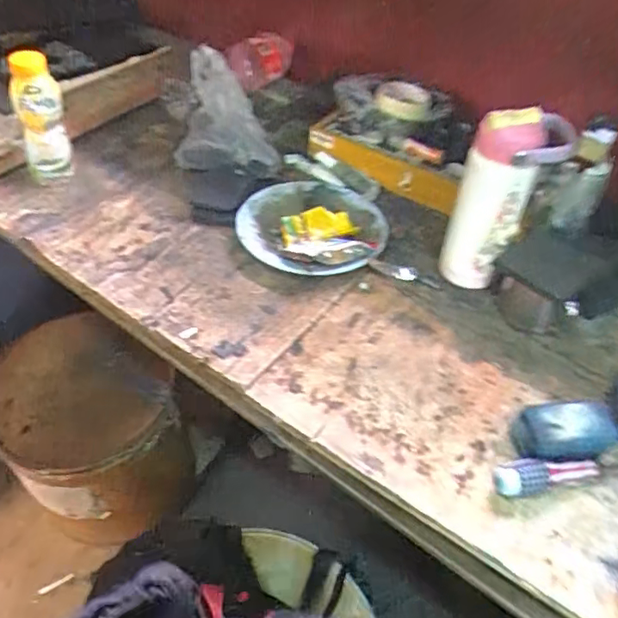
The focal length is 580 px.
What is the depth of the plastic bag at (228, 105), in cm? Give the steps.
Opposite edges: (198, 45), (271, 178)
True span ≈ 22.8 cm
Span in the image = √((271 − 198)² + (178 − 45)²) = 152 px
Depth = focal length × true span / span in the image = 580 × 22.8 / 152 = 87.0 cm
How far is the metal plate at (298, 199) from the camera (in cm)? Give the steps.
Opposite edges: (234, 228), (389, 228)
True span ≈ 20.8 cm
Span in the image = 389 − 234 = 155 px
Depth = focal length × true span / span in the image = 580 × 20.8 / 155 = 77.8 cm
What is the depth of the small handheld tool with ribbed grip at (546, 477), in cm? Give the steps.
Opposite edges: (493, 483), (599, 465)
True span ≈ 10.1 cm
Span in the image = √((599 − 493)² + (483 − 465)²) = 108 px
Depth = focal length × true span / span in the image = 580 × 10.1 / 108 = 54.2 cm
